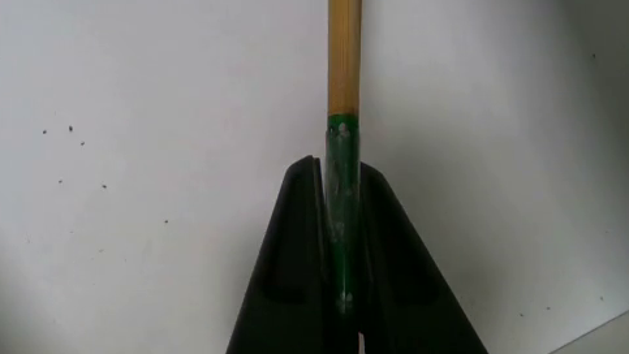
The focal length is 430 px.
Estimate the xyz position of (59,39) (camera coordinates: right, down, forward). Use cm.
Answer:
(-10.3, -5.6, 17.0)

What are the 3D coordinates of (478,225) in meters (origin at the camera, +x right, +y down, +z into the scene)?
(0.071, 0.021, 0.187)

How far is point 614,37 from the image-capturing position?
0.611 feet

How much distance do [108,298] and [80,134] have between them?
7.0cm

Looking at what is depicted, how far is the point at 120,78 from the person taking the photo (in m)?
0.173

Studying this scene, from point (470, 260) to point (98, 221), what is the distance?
0.159m

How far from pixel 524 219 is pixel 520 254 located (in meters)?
0.016

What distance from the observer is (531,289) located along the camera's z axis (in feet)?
0.623

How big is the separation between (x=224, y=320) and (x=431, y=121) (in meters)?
0.122

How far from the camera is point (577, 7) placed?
185mm

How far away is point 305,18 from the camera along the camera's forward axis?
178mm

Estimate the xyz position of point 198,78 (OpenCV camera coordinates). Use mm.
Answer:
(-48, -41, 176)

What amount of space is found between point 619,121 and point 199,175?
18.2cm

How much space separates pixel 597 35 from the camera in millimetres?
186

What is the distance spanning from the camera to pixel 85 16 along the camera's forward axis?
6.72 inches

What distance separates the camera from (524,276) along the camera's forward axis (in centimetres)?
19.0

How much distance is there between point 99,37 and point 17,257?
0.097 m

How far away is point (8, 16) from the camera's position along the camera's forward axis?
0.551ft
